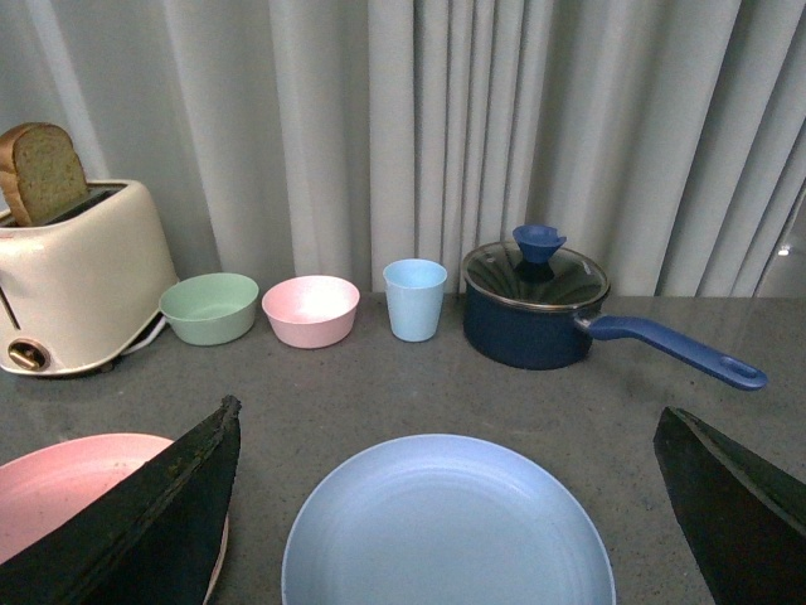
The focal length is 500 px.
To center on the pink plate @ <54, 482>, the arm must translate left.
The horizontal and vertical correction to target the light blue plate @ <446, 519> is 1 in right and 11 in down.
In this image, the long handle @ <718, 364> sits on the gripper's right.
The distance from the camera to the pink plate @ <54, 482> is 16 in.
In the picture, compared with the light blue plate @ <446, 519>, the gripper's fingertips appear higher.
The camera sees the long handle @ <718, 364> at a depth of 17 in.
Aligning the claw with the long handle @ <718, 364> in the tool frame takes 10 in right and 7 in down.
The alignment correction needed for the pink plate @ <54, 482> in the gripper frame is 11 in left and 10 in down.
